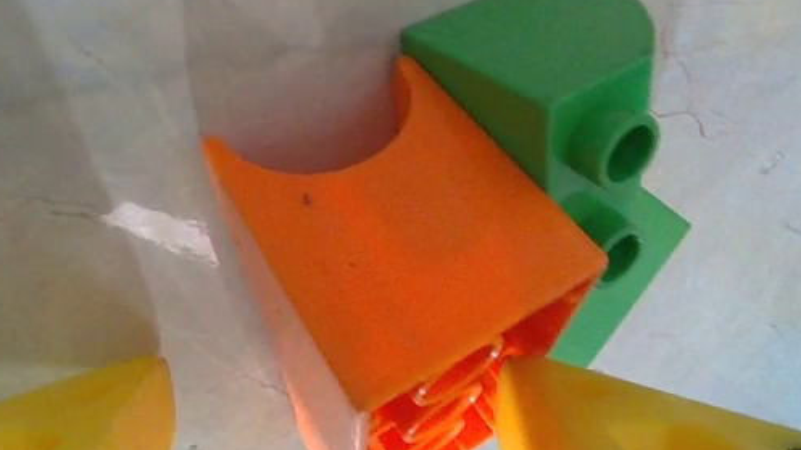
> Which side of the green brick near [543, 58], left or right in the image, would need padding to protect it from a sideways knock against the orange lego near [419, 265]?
Left
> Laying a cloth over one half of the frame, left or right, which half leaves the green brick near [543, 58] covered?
Right
